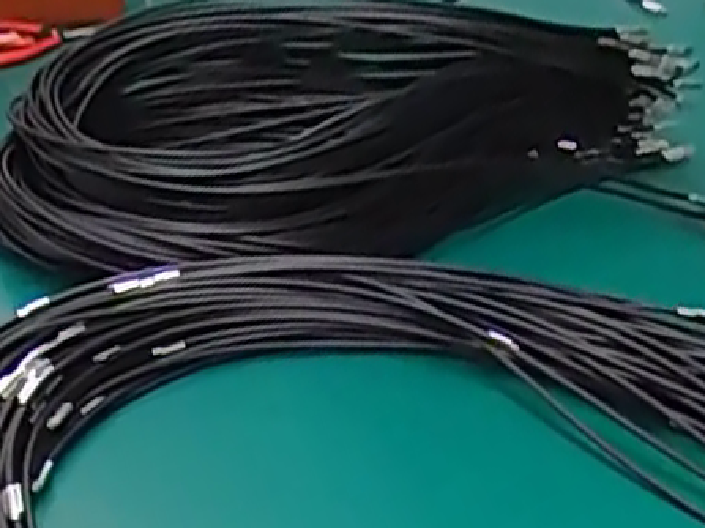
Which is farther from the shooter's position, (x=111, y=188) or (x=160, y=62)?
(x=160, y=62)

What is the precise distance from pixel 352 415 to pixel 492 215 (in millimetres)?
233

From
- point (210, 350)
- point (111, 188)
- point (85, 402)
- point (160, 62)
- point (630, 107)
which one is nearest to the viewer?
point (85, 402)

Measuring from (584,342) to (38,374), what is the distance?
26.4 cm

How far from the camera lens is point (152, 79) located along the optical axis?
676 millimetres

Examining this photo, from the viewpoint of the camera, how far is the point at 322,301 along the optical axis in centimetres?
55.3

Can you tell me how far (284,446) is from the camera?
1.675 feet

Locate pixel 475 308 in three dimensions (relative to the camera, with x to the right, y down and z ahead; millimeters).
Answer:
(62, 22, 547)

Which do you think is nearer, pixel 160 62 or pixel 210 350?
pixel 210 350

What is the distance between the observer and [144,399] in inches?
19.78

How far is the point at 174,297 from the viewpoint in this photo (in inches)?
21.25

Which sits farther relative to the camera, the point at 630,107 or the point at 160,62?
the point at 630,107

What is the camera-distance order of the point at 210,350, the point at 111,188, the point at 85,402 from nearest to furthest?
the point at 85,402, the point at 210,350, the point at 111,188

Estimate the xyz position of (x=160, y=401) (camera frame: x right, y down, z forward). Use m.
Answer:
(-0.092, 0.066, 0.506)

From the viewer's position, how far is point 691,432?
51.9 centimetres

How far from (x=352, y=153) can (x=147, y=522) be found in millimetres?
245

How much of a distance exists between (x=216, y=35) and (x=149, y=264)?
210 mm

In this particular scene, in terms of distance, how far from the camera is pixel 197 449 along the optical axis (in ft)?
1.63

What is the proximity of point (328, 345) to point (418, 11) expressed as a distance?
0.27 m

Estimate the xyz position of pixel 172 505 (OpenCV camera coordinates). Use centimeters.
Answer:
(-8.2, 11.0, 48.6)

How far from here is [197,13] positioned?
694mm

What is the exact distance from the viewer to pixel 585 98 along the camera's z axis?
73.0 cm

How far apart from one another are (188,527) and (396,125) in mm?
264
